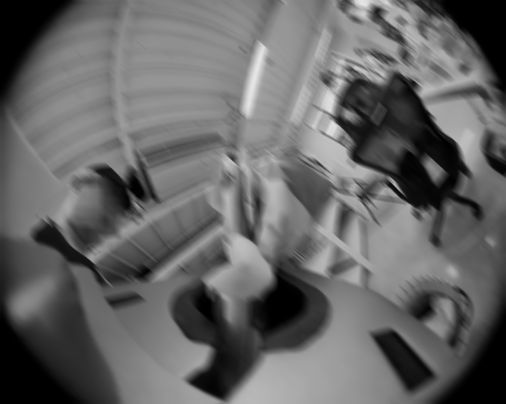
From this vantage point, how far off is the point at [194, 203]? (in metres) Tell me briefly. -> About 1.06 m.
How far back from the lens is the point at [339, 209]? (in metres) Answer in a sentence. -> I'd say 1.66 m.
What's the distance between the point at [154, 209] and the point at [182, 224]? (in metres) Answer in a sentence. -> I get 0.67 m.
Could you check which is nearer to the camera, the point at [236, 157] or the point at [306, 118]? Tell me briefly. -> The point at [236, 157], by the look of it.
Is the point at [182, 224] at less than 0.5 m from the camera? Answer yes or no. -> No
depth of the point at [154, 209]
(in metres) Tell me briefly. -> Approximately 1.32 m.
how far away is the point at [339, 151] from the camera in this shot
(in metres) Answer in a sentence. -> I'd say 3.75 m.
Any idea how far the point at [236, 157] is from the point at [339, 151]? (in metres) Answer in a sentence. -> My estimate is 4.00 m.
